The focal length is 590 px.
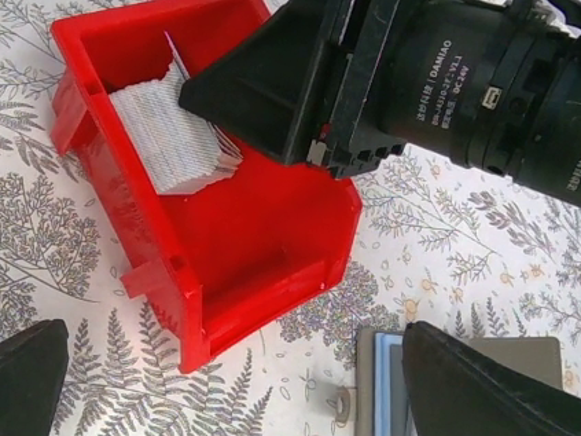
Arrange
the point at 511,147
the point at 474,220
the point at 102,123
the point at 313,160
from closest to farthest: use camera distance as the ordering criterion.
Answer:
the point at 511,147, the point at 313,160, the point at 102,123, the point at 474,220

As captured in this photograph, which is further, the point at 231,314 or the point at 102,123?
the point at 231,314

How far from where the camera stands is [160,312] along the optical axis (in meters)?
0.32

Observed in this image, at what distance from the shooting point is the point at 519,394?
0.10m

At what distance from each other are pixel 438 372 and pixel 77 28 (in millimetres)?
226

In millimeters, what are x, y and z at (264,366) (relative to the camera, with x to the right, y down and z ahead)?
(-16, 93, 364)

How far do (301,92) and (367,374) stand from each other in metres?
0.22

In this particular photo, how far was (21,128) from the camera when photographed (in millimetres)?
322

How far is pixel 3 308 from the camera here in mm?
293

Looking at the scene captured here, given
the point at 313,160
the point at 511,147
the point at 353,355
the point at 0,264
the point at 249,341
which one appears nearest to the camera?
the point at 511,147

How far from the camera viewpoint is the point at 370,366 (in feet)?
1.31

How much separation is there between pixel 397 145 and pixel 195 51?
0.421ft

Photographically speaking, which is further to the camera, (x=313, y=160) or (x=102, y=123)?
(x=102, y=123)

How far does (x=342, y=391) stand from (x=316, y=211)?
0.422ft

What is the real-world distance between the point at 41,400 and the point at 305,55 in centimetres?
17.9

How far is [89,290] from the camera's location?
1.046ft

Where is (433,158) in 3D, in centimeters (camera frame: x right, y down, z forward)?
(11.4, -4.7, 49.0)

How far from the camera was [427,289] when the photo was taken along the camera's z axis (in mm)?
453

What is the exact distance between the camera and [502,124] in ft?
0.71

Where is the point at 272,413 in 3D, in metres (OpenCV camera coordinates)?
(-0.011, 0.121, 0.359)

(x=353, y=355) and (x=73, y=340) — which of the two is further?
(x=353, y=355)

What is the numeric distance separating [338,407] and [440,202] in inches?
7.42

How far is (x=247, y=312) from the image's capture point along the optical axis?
32.2cm
